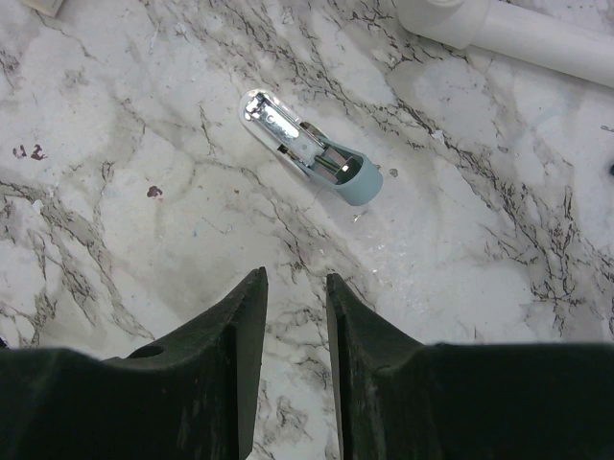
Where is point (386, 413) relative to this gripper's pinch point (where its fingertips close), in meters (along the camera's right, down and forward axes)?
(0.017, 0.006, -0.096)

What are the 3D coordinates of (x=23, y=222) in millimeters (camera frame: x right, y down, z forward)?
(-187, -6, 242)

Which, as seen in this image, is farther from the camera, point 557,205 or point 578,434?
point 557,205

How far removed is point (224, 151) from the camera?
9.53 inches

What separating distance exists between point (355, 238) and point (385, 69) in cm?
11.1

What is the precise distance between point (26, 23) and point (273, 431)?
310 mm

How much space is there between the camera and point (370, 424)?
0.061 meters

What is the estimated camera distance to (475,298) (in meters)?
0.249

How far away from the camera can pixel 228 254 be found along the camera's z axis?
9.66 inches

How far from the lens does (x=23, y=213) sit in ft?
0.794

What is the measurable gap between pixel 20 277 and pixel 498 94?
335 mm

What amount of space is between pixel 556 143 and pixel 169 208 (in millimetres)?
257

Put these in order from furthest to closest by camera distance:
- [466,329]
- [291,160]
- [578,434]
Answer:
[466,329]
[291,160]
[578,434]

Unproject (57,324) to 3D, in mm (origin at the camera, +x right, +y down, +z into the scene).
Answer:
(-167, 61, 246)

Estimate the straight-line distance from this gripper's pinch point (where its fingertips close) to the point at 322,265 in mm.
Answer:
98

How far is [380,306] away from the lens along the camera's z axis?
24.8 cm

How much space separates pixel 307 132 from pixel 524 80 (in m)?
0.147

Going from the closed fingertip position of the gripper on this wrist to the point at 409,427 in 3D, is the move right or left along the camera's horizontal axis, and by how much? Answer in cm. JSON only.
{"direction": "right", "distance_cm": 1.7}

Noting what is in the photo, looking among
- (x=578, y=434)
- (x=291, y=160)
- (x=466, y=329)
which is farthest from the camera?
(x=466, y=329)

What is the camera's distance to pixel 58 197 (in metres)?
0.242

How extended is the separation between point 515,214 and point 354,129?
0.120 metres

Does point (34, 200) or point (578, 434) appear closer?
point (578, 434)

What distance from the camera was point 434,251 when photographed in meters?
0.247

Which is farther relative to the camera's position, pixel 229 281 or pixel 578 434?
pixel 229 281

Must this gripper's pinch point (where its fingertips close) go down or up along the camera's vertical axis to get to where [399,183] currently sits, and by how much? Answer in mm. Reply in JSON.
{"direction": "up", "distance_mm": 51}

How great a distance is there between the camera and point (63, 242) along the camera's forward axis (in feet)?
0.798

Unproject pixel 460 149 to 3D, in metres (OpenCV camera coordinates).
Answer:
(0.098, -0.055, 0.244)
